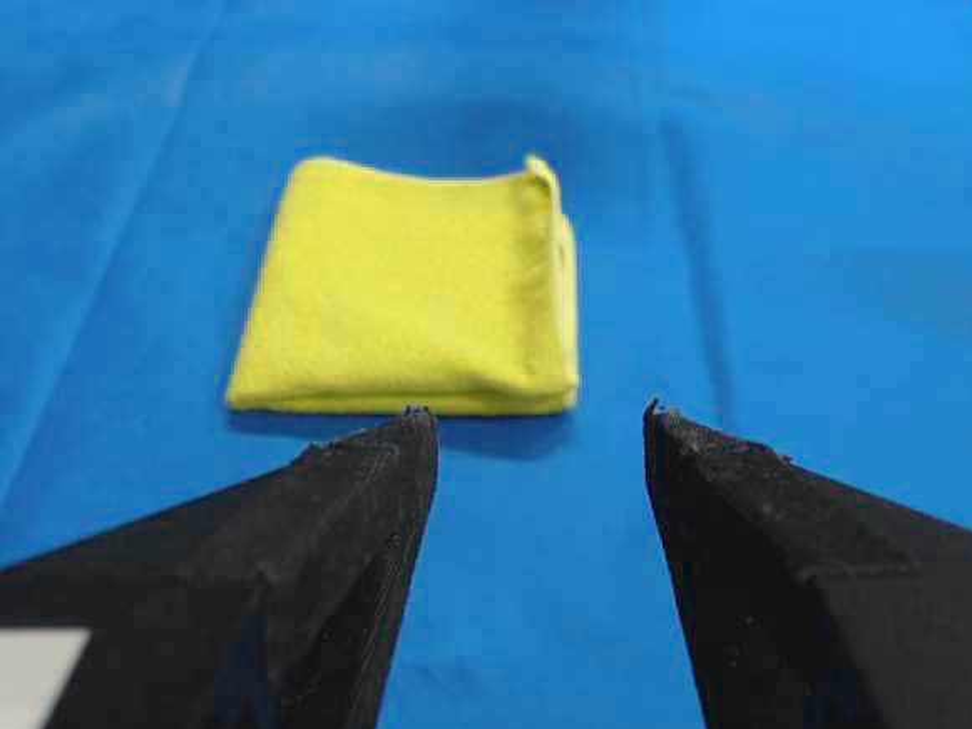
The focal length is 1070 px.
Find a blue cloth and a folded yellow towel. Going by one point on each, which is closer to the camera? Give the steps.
Blue cloth: pixel (803, 251), depth ≈ 53.4 cm
Folded yellow towel: pixel (410, 290), depth ≈ 46.7 cm
Depths: 46.7 < 53.4
Closer: folded yellow towel
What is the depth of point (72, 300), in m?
0.478
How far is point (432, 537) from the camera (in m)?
0.400
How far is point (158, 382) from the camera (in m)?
0.446
